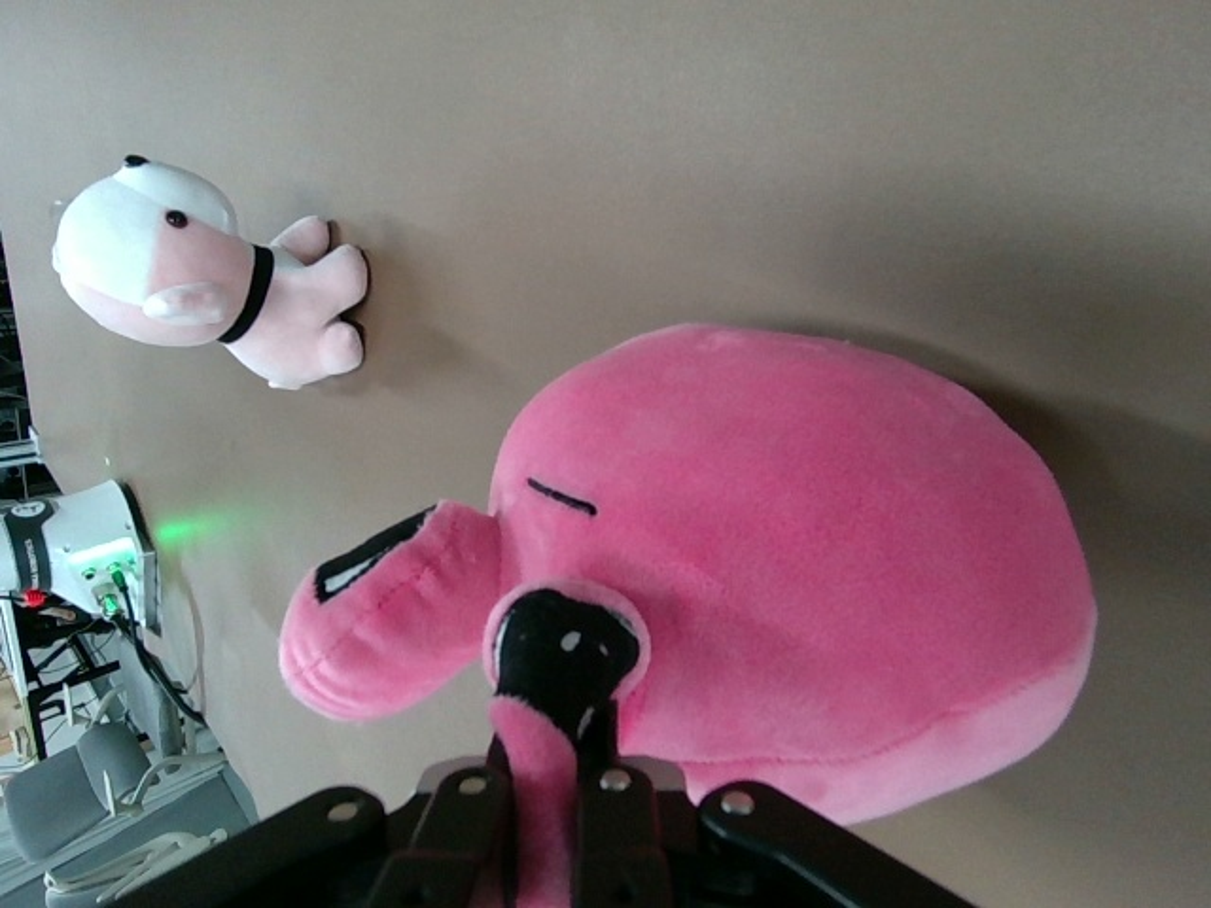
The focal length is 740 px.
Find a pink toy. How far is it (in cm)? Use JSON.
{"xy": [835, 562], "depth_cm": 17.0}
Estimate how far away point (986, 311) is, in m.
0.26
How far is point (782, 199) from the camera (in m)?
0.30
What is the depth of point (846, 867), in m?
0.09
